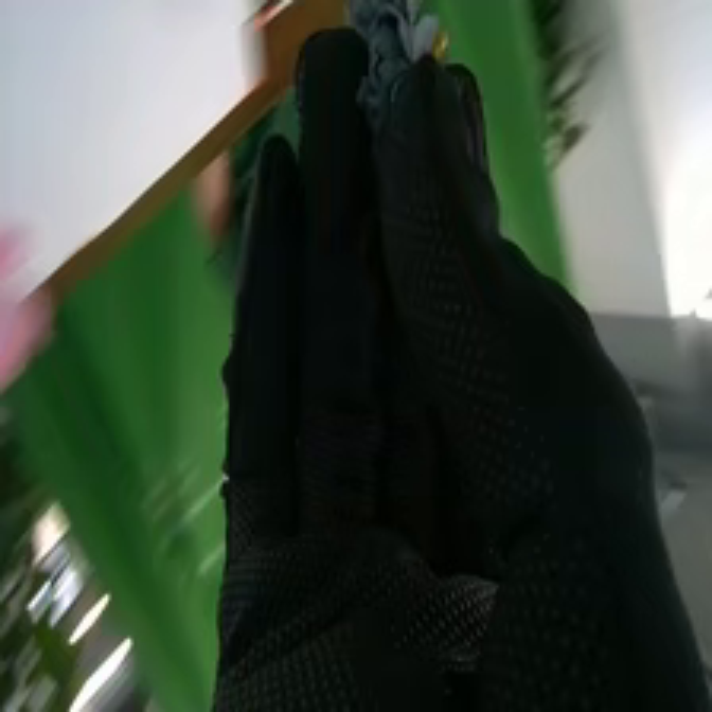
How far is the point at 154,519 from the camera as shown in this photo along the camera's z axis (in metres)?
1.199

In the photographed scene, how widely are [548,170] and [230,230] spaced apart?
118.8 centimetres

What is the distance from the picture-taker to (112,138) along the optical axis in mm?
207

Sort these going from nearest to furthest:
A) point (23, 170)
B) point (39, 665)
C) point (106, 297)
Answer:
point (23, 170) → point (106, 297) → point (39, 665)

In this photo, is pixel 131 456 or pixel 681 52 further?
pixel 681 52

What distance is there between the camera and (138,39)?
0.168 m

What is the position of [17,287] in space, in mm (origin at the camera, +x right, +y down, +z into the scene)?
(-187, -20, 195)

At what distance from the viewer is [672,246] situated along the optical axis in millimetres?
2735

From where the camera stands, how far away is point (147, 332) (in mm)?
1143

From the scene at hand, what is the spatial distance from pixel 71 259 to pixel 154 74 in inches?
5.64

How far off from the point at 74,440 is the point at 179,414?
0.317 metres

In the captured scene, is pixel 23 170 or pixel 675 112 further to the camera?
pixel 675 112

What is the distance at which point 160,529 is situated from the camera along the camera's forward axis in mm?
1204

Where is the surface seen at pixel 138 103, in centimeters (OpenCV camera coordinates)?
(-12.5, -8.0, 20.1)

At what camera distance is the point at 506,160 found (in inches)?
53.35

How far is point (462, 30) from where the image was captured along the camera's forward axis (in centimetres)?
127.0

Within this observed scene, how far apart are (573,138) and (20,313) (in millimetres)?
3573

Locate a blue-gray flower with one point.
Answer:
[386,52]
